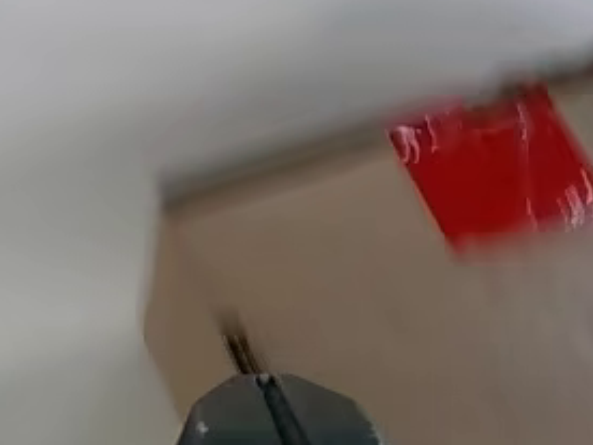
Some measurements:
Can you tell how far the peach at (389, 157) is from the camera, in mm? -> I can't see the peach here.
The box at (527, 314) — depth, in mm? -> 158 mm
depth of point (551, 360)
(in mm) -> 154 mm
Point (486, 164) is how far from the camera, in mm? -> 176 mm
